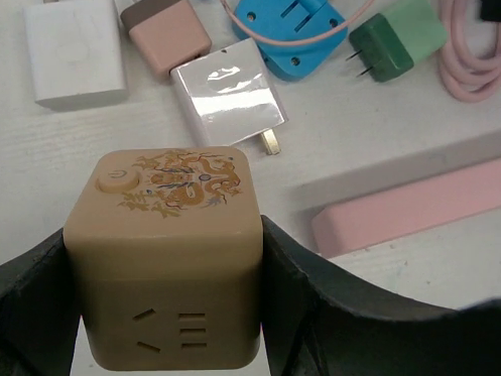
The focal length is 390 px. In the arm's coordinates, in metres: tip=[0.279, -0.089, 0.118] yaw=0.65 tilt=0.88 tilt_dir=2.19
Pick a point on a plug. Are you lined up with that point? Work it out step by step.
Plug: at (73, 35)
Where the gripper would land if lowered vertically: (173, 220)
Offset right in the picture ≈ -0.057 m
Offset up in the picture ≈ 0.095 m
Picture right, in the arm's axes = (cos(yaw), sin(yaw)) = (cos(0.65), sin(0.65)) = (0.796, 0.605)
Picture up, in the arm's axes = (-sin(yaw), cos(yaw)) = (-0.605, 0.796)
Move = offset right × picture right + offset up × picture up = -0.057 × (0.796, 0.605) + 0.095 × (-0.605, 0.796) = (-0.103, 0.041) m
New position = tip + move = (0.279, -0.089) + (-0.103, 0.041) = (0.176, -0.048) m
Distance to move = √((-0.103)² + 0.041²) = 0.111 m
Lined up (within 0.02 m)? 0.111 ≥ 0.02, so no
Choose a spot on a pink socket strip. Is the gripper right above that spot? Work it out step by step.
Pink socket strip: at (371, 220)
Where the gripper would land if lowered vertically: (173, 220)
Offset right in the picture ≈ 0.111 m
Offset up in the picture ≈ -0.009 m
Picture right, in the arm's axes = (cos(yaw), sin(yaw)) = (cos(0.65), sin(0.65)) = (0.796, 0.605)
Picture up, in the arm's axes = (-sin(yaw), cos(yaw)) = (-0.605, 0.796)
Move = offset right × picture right + offset up × picture up = 0.111 × (0.796, 0.605) + (-0.009) × (-0.605, 0.796) = (0.094, 0.060) m
New position = tip + move = (0.279, -0.089) + (0.094, 0.060) = (0.373, -0.029) m
Distance to move = √(0.094² + 0.060²) = 0.112 m
Lined up (within 0.02 m)? 0.112 ≥ 0.02, so no
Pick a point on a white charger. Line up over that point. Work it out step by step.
White charger: at (227, 96)
Where the gripper would land if lowered vertically: (173, 220)
Offset right in the picture ≈ 0.031 m
Offset up in the picture ≈ 0.063 m
Picture right, in the arm's axes = (cos(yaw), sin(yaw)) = (cos(0.65), sin(0.65)) = (0.796, 0.605)
Picture up, in the arm's axes = (-sin(yaw), cos(yaw)) = (-0.605, 0.796)
Move = offset right × picture right + offset up × picture up = 0.031 × (0.796, 0.605) + 0.063 × (-0.605, 0.796) = (-0.013, 0.069) m
New position = tip + move = (0.279, -0.089) + (-0.013, 0.069) = (0.266, -0.020) m
Distance to move = √((-0.013)² + 0.069²) = 0.070 m
Lined up before the move (within 0.02 m)? 0.070 ≥ 0.02, so no
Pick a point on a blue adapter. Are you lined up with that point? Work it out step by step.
Blue adapter: at (283, 8)
Where the gripper would land if lowered vertically: (173, 220)
Offset right in the picture ≈ 0.069 m
Offset up in the picture ≈ 0.121 m
Picture right, in the arm's axes = (cos(yaw), sin(yaw)) = (cos(0.65), sin(0.65)) = (0.796, 0.605)
Picture up, in the arm's axes = (-sin(yaw), cos(yaw)) = (-0.605, 0.796)
Move = offset right × picture right + offset up × picture up = 0.069 × (0.796, 0.605) + 0.121 × (-0.605, 0.796) = (-0.018, 0.138) m
New position = tip + move = (0.279, -0.089) + (-0.018, 0.138) = (0.261, 0.049) m
Distance to move = √((-0.018)² + 0.138²) = 0.139 m
Lined up (within 0.02 m)? 0.139 ≥ 0.02, so no
